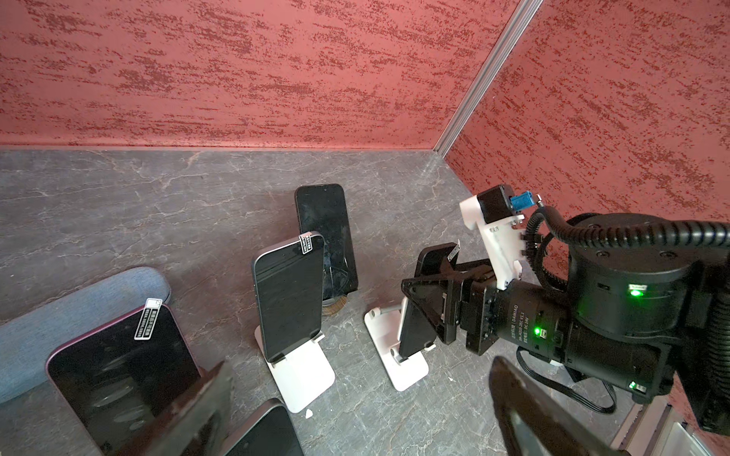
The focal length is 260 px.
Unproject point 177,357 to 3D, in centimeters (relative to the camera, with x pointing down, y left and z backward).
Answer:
(10.5, 15.8, -22.0)

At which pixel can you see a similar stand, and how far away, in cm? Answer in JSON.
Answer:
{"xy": [305, 375], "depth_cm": 32.6}

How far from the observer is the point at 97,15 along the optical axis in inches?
13.47

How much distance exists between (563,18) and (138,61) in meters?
0.836

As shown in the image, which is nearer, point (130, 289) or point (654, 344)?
point (654, 344)

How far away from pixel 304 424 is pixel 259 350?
99 millimetres

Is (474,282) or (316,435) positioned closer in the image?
(474,282)

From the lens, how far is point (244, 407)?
294 millimetres

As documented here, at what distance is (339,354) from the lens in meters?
0.363

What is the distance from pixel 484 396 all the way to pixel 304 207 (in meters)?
0.381

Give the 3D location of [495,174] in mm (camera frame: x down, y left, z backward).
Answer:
(-142, -390, -754)

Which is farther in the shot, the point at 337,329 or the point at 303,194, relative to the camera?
the point at 337,329

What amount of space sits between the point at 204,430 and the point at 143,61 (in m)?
0.522

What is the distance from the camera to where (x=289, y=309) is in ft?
0.884

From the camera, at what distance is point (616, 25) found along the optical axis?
505 mm

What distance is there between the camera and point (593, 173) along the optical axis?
565 mm

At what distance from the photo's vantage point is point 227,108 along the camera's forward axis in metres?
0.501

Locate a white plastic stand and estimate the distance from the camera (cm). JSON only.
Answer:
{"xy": [407, 371], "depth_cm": 37.5}

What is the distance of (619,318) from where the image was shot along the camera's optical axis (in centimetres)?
16.1
